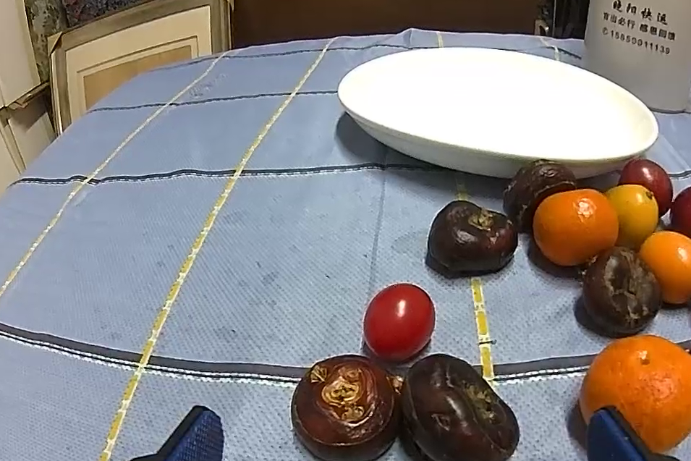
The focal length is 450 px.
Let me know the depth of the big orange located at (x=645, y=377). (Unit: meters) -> About 0.131 meters
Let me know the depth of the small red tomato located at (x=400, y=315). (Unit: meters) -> About 0.174 meters
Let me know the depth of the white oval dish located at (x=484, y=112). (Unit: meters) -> About 0.363 meters
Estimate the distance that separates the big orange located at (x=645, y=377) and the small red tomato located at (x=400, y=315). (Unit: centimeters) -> About 9.4 centimeters
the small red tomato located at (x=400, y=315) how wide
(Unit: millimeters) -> About 28 millimeters
